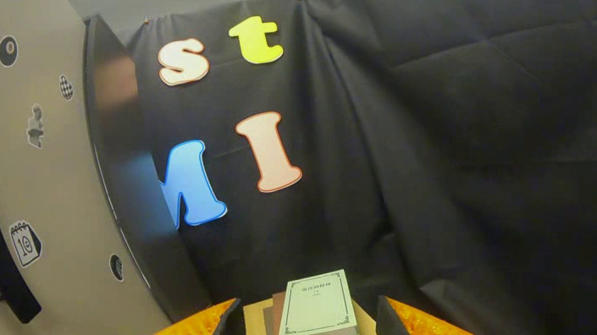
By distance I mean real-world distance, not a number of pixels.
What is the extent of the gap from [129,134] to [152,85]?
1.583 ft

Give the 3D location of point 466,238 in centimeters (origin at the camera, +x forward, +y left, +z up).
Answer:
(61.7, -45.9, -21.3)

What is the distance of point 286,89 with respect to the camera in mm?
956

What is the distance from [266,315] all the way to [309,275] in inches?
9.98

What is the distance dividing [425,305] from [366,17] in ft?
3.55

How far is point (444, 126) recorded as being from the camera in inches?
24.63

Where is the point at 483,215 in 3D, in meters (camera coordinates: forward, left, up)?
(0.560, -0.465, -0.126)

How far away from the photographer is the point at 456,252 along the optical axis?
63.4 cm

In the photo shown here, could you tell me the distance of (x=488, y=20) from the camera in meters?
0.43

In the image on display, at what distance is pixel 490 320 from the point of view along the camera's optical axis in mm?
494

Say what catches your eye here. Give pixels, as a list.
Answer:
- open door [45, 235]

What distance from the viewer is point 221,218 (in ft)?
2.71

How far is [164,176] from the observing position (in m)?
0.80

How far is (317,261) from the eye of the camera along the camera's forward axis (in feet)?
2.82

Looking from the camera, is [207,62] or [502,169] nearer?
[502,169]

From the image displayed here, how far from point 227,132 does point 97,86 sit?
0.54 metres

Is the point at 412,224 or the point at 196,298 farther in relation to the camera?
the point at 412,224
